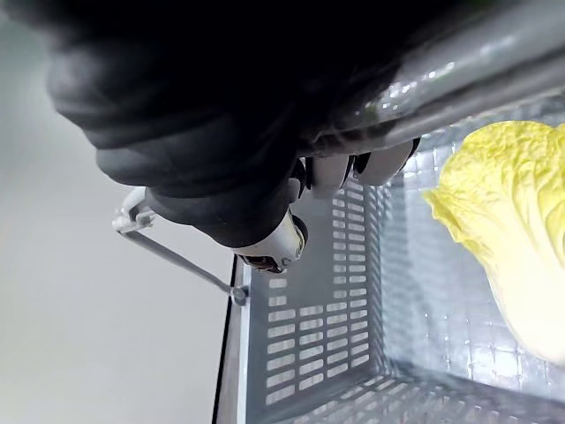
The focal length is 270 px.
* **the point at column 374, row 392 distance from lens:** 274 mm
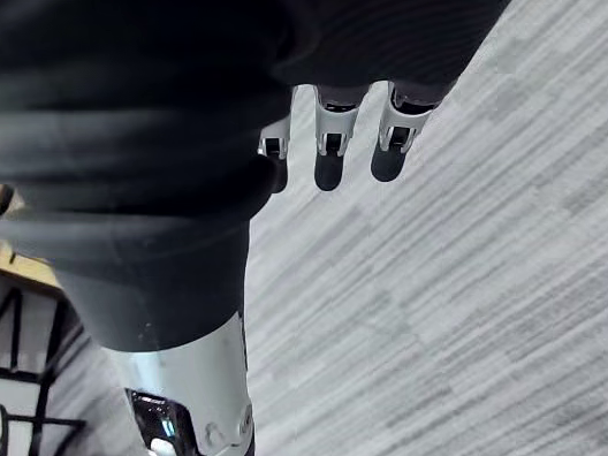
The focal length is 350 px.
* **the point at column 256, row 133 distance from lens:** 64 mm
